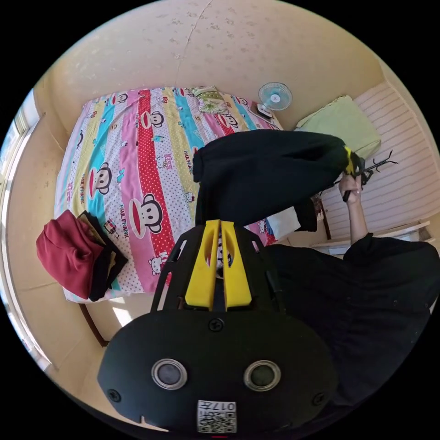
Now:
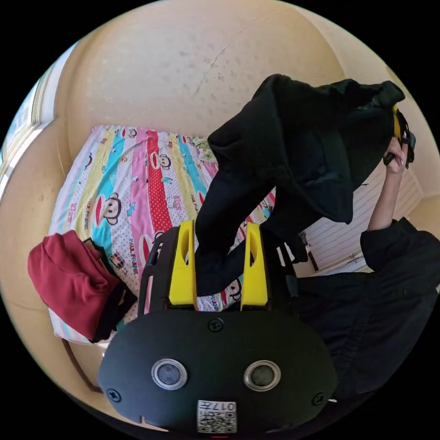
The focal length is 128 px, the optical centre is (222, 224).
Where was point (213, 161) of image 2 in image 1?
[216, 111]
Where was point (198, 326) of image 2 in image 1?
on the gripper
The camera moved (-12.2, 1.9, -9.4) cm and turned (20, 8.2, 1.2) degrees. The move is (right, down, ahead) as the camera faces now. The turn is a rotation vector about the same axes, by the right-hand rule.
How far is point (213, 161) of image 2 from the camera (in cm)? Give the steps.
Match in image 1: (216, 111)
Lens distortion: too large to triangulate
Depth by eye ≈ 119.9 cm
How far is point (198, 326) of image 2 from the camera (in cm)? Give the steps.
Match in image 1: it moves with the camera, so can't triangulate
Depth by eye ≈ 4.4 cm
